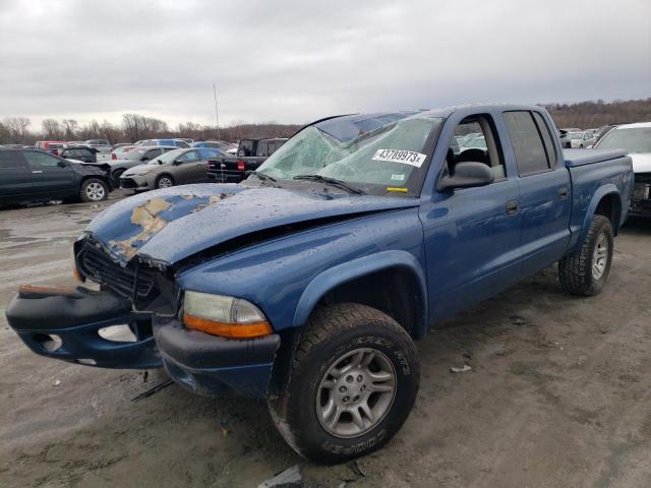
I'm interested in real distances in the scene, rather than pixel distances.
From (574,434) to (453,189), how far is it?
1560 millimetres

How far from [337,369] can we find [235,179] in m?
10.3

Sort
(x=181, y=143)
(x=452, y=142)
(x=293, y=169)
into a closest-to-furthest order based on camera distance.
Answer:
(x=452, y=142) < (x=293, y=169) < (x=181, y=143)

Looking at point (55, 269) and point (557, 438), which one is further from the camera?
point (55, 269)

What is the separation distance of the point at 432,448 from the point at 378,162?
1.76 m

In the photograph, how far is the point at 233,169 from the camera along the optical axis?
11.9 meters

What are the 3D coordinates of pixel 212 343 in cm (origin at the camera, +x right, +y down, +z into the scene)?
(-49, 43, 200)

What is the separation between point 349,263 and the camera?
7.56 feet

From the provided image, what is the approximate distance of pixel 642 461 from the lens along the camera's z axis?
7.86 feet

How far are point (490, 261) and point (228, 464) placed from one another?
2.10m

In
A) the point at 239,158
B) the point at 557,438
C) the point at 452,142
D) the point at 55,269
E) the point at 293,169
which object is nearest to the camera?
the point at 557,438

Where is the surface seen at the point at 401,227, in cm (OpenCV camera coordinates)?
(42, -9, 259)

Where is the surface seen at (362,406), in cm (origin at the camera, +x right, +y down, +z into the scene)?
(20, 86, 247)

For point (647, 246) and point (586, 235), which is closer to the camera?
point (586, 235)

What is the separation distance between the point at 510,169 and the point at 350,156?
1.22m

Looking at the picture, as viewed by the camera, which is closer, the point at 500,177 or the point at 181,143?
the point at 500,177

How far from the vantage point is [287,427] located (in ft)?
7.23

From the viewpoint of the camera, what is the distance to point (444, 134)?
302cm

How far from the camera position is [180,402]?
307 cm

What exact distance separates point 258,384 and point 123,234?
137 cm

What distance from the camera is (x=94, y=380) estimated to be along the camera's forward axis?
3.40m

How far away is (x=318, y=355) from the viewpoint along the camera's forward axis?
2.19 meters

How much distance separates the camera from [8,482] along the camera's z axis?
2.38 m
